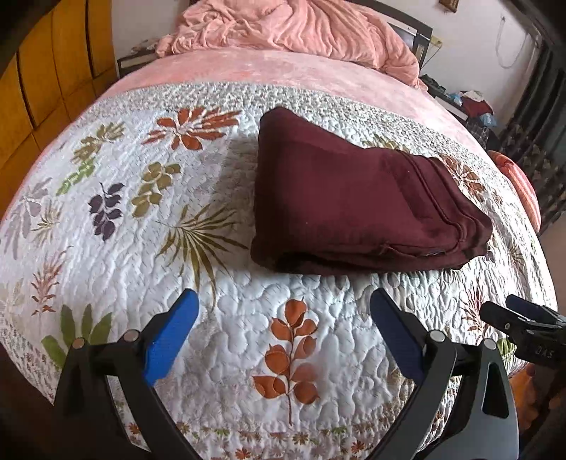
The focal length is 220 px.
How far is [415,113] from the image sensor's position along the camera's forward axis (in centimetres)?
57.2

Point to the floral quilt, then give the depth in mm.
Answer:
[141, 219], 210 mm

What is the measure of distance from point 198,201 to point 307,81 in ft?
1.79

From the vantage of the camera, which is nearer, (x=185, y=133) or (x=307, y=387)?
(x=307, y=387)

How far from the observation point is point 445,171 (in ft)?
0.84

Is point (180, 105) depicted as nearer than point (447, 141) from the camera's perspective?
Yes

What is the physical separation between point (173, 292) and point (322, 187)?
163 millimetres

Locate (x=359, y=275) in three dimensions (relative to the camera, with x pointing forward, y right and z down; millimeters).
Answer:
(221, 80, 46)

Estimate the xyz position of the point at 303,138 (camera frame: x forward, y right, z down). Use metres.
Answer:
(0.219, 0.021, -0.102)

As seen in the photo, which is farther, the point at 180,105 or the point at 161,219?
the point at 180,105

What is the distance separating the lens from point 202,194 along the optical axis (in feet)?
0.79

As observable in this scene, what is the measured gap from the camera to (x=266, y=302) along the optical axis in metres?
0.19

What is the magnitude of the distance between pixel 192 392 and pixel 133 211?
206 mm

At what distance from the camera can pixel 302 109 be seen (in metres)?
0.39

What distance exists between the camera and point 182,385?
134 millimetres

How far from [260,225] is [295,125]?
0.15 meters

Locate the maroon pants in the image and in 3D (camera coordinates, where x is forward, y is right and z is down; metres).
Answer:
(354, 201), at (0.176, 0.059, -0.026)

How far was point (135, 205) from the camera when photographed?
218 mm

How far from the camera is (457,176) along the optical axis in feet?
1.26

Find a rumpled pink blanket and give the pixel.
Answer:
(283,28)
